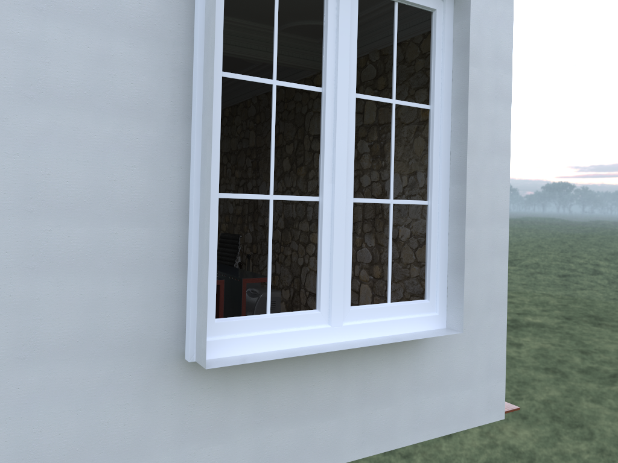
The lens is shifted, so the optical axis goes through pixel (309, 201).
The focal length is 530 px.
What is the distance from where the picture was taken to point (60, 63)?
215 cm

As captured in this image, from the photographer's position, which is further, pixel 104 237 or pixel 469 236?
pixel 469 236

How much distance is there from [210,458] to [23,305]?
1.10 metres

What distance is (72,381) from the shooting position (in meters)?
2.18

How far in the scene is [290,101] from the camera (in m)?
6.13

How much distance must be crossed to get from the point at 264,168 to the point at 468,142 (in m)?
3.67

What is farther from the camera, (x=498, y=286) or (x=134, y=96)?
(x=498, y=286)

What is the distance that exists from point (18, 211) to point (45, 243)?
16 centimetres

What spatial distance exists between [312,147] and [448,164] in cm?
276

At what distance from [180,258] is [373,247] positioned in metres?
2.63

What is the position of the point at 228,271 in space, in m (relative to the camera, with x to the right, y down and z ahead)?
(-0.76, 0.66, 5.03)

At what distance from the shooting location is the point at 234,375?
8.36ft

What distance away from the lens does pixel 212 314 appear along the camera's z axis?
2.36 meters

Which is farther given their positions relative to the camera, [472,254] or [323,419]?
[472,254]

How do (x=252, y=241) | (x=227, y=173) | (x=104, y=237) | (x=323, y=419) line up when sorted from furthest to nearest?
(x=227, y=173), (x=252, y=241), (x=323, y=419), (x=104, y=237)

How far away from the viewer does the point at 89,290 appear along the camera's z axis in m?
2.21

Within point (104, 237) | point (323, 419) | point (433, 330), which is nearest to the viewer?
point (104, 237)

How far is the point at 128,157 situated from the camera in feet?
7.50

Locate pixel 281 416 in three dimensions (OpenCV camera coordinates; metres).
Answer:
(-0.14, 1.08, 2.68)

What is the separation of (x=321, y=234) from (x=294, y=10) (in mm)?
2524

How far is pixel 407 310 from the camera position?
2.95 metres

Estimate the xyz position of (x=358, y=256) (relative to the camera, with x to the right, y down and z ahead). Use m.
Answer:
(0.46, 0.51, 4.94)

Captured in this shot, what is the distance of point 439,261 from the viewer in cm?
305
